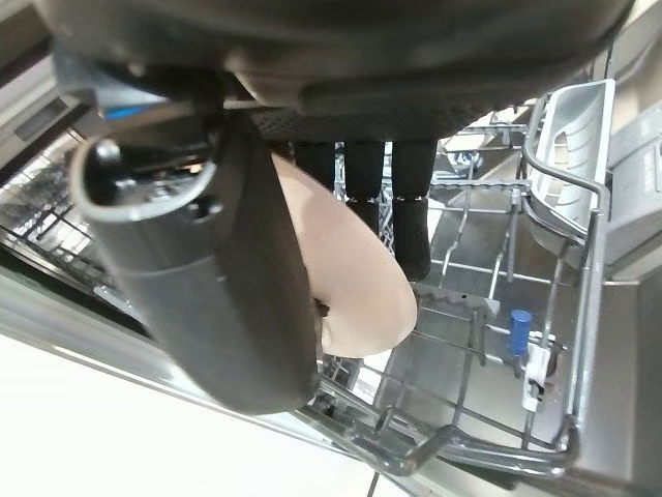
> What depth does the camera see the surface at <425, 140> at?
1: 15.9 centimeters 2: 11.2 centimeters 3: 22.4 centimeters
2: 11.2 centimeters
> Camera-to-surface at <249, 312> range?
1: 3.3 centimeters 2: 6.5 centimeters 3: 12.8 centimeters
2: 6.5 centimeters
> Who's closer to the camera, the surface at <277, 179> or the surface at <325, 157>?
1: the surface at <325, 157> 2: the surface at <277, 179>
2: the surface at <277, 179>
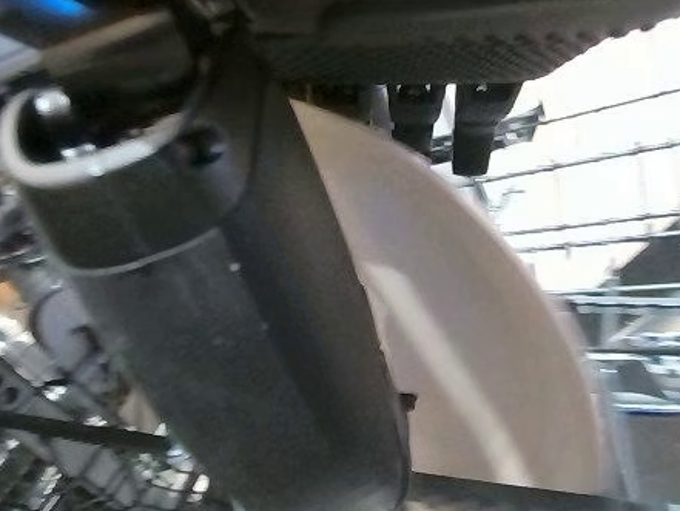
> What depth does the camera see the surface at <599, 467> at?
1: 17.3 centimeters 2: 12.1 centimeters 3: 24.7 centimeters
2: 12.1 centimeters
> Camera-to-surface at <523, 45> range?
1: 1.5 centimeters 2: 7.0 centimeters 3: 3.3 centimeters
2: 7.0 centimeters
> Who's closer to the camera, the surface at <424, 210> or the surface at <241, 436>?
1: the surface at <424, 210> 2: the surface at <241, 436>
2: the surface at <241, 436>
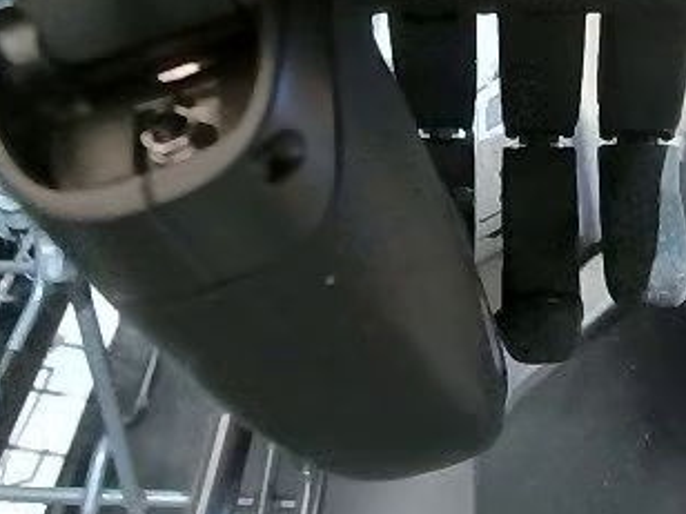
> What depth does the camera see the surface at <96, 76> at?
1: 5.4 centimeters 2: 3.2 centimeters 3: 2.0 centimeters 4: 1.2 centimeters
1: 5.4 centimeters
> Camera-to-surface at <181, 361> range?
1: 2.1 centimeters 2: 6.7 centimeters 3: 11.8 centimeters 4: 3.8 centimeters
2: 6.7 centimeters
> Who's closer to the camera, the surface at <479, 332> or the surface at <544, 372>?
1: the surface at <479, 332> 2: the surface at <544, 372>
1: the surface at <479, 332>
